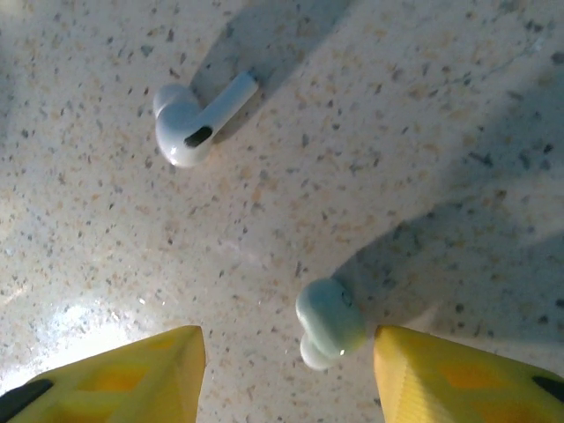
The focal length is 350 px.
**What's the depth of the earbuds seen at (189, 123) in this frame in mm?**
About 88 mm

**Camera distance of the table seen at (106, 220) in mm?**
About 130 mm

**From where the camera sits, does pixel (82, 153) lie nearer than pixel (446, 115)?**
No

